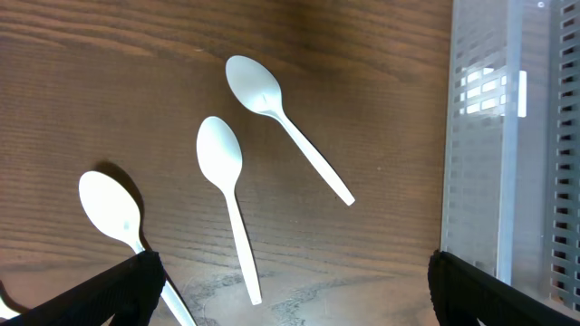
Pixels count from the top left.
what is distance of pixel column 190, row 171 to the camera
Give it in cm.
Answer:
Around 25.5 centimeters.
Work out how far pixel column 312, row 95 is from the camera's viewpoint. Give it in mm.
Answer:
Pixel column 312, row 95 sits about 266 millimeters away.
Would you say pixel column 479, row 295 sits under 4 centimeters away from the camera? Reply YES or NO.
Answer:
NO
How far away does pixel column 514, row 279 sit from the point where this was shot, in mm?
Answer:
Approximately 278 millimeters.
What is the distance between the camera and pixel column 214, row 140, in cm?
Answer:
Pixel column 214, row 140 sits about 25.5 centimeters away.
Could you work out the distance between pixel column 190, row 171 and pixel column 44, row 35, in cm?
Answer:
That's roughly 16.7 centimeters.
